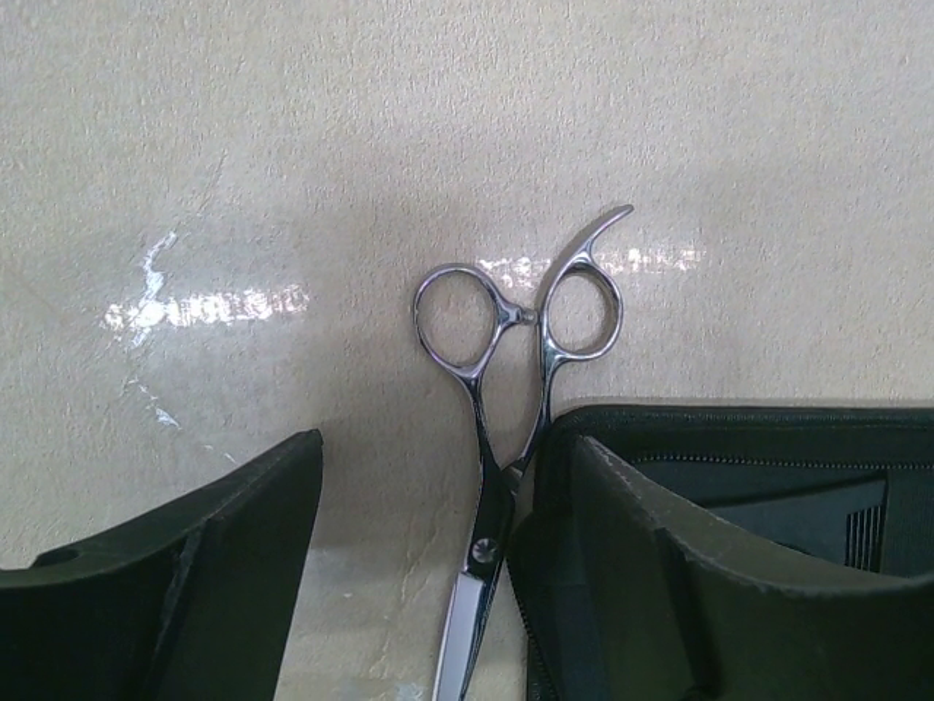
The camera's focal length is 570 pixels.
I need to line up with the black case at <737, 554>. How far sideways? Right 4.3 centimetres
From the tips of the fingers, how far is it to the scissors? 3.8 centimetres
